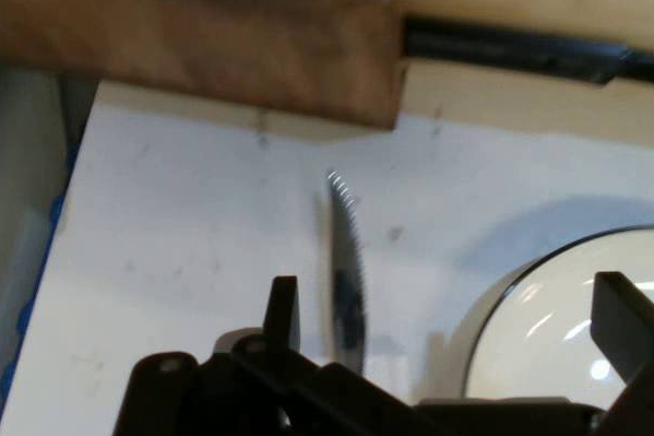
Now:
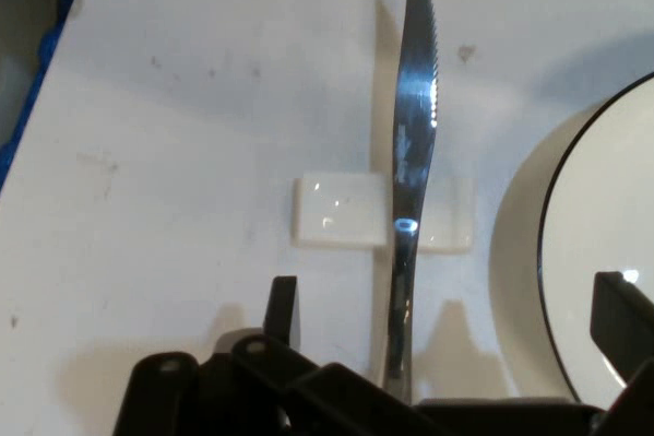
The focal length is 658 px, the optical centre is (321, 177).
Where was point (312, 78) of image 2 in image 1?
[265, 268]
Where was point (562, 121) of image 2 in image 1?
[485, 289]
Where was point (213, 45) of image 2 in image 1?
[179, 247]
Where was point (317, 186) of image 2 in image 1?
hidden
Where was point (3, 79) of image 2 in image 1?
[25, 231]
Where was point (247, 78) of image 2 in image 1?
[209, 274]
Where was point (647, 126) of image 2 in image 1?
[552, 296]
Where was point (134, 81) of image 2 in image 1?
[114, 286]
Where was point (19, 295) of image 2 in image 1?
out of view
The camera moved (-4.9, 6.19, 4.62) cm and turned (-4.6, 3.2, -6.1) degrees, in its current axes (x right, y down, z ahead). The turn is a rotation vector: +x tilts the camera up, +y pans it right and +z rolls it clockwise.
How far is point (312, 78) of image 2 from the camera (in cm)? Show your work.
Same point in image 1: (265, 268)
Lens distortion: small
Without the rotation = (265, 268) rotated by (4.6, -3.2, 6.1) degrees = (222, 207)
Shift in y = 207 - 78 = 129 px
Pixels from centre = 207 - 177 = 30 px
Depth = (focal length × move down - pixels from centre × move ahead) / shift = (658 × 6.19 - 30 × 4.62) / 129 = (4073.02 - 138.6) / 129 = 3934.42 / 129 = 30.5 cm
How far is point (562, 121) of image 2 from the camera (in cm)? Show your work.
Same point in image 1: (485, 289)
Lens distortion: small
Without the rotation = (485, 289) rotated by (4.6, -3.2, 6.1) degrees = (435, 249)
Shift in y = 249 - 121 = 128 px
Pixels from centre = 249 - 177 = 72 px
Depth = (focal length × move down - pixels from centre × move ahead) / shift = (658 × 6.19 - 72 × 4.62) / 128 = (4073.02 - 332.64) / 128 = 3740.38 / 128 = 29.2 cm
